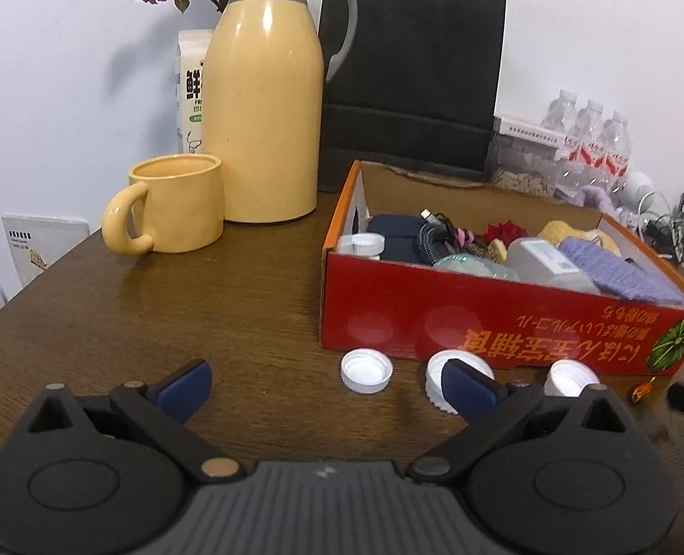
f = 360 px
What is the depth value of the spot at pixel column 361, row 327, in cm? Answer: About 21.1 centimetres.
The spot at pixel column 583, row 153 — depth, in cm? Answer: About 49.2 centimetres.
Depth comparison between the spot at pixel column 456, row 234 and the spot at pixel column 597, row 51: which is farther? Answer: The spot at pixel column 597, row 51.
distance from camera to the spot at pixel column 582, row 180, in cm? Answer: About 51.5 centimetres.
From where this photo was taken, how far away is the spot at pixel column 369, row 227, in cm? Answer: About 35.4 centimetres.
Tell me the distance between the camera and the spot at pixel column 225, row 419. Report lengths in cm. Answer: About 17.3 centimetres.
